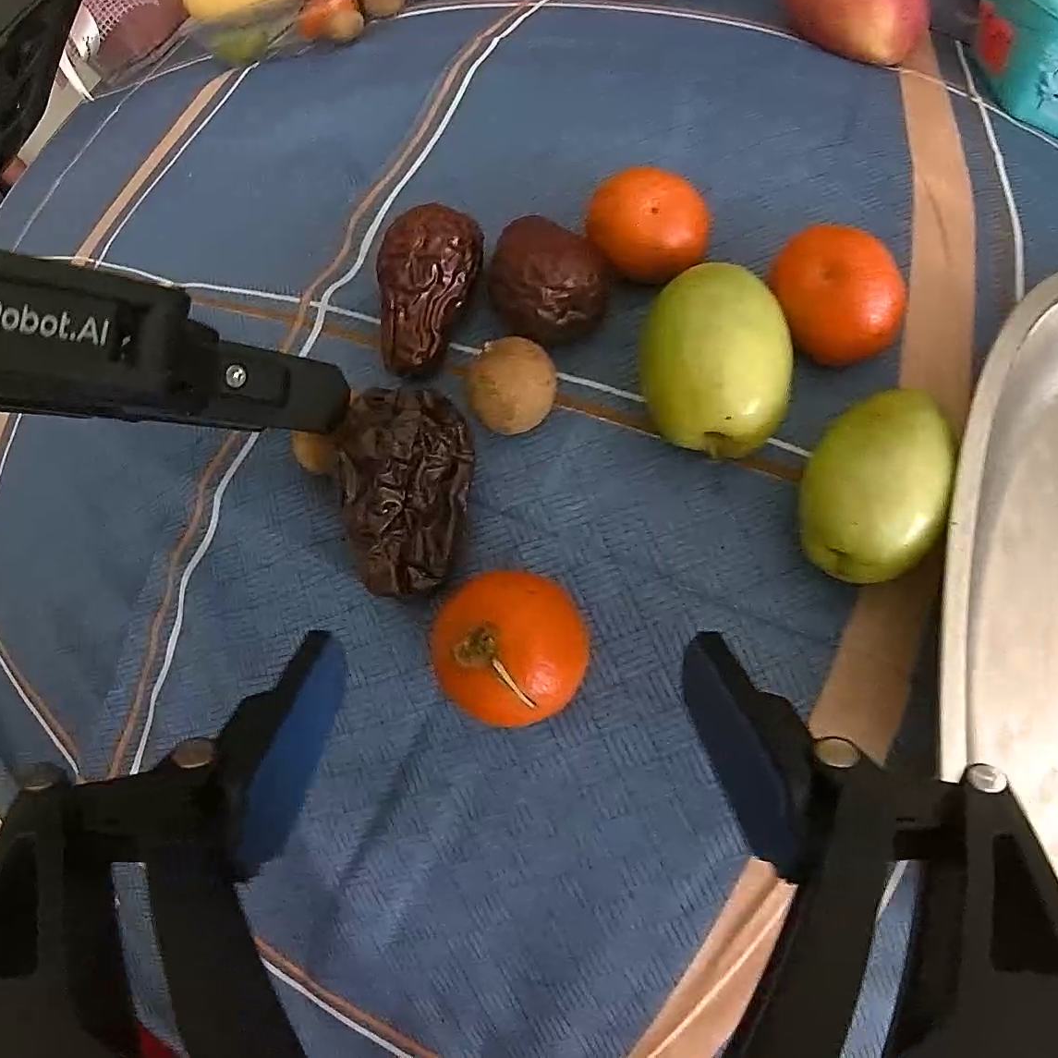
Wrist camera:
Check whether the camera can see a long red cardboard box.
no

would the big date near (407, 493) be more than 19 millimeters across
yes

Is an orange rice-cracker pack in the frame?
no

